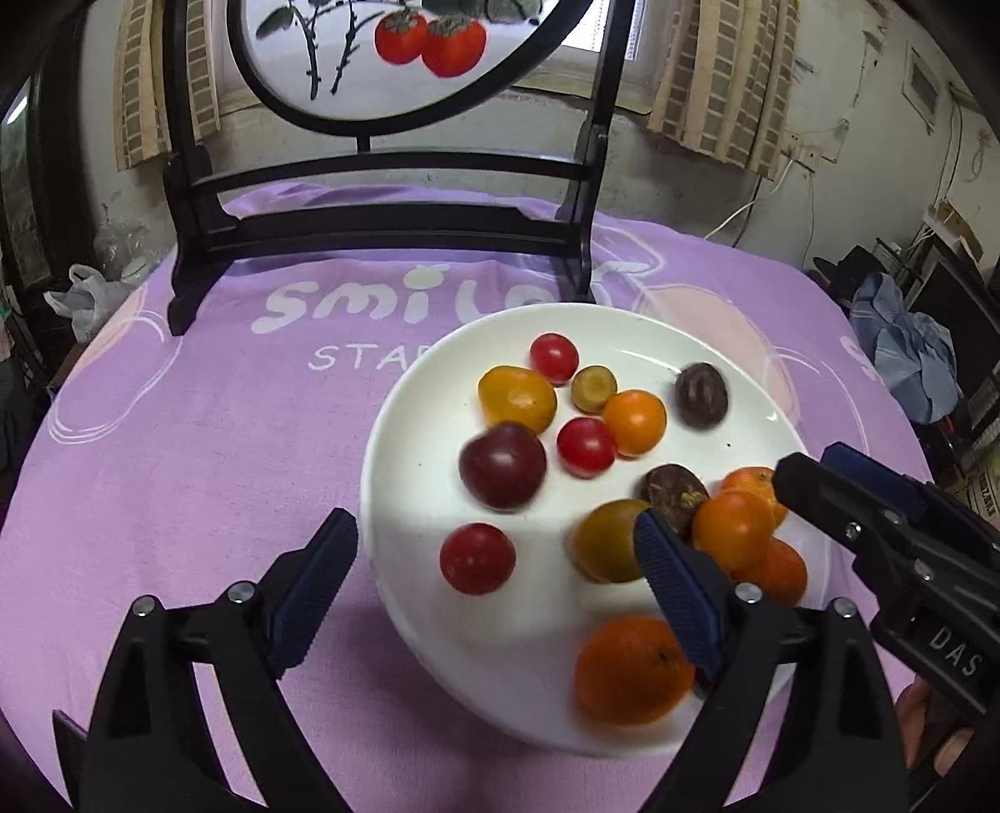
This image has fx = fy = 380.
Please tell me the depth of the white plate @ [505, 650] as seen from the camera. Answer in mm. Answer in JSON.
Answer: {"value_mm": 135}
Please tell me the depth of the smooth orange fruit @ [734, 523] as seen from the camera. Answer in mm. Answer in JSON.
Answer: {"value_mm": 131}
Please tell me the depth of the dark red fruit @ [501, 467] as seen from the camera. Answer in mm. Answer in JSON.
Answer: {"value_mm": 155}
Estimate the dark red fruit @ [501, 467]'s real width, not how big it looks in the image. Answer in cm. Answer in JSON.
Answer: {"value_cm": 3.6}
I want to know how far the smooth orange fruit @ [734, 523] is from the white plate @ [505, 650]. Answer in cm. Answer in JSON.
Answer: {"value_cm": 10.8}
